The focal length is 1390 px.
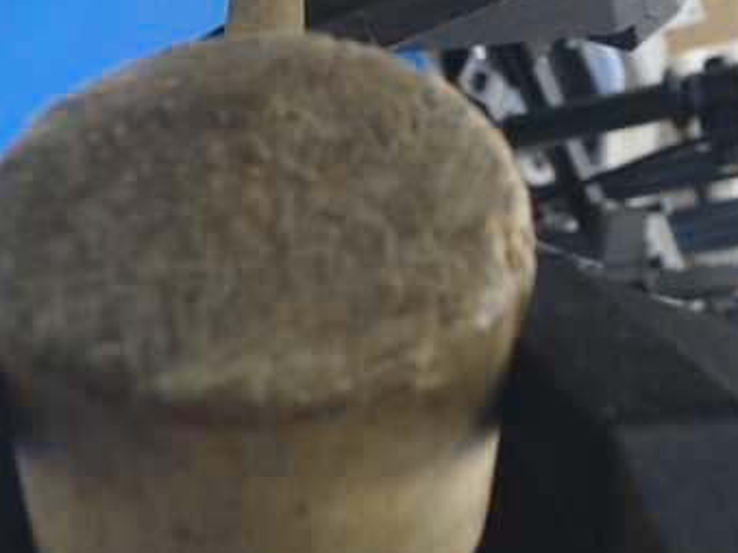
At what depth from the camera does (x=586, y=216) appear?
93.3 cm

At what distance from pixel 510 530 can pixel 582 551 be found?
0.060 feet

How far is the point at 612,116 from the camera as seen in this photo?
2.660 ft

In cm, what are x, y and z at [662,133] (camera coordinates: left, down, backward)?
(-18.3, -8.9, -87.8)

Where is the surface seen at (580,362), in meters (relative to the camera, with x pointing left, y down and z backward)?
(-0.016, 0.007, -0.110)

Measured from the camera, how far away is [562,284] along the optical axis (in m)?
0.131

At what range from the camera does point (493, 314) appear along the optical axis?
98 millimetres

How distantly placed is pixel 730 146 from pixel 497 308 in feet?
2.282

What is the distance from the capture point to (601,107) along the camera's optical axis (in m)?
0.820

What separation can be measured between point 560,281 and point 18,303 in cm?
5.6

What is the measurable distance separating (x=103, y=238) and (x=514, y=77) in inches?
31.77

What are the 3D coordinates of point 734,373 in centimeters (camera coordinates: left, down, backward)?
(-2.7, 0.7, -10.6)

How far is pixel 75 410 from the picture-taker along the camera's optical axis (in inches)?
3.69

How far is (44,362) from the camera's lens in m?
0.093

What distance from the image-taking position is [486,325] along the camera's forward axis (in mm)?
97

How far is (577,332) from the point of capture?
4.59 inches
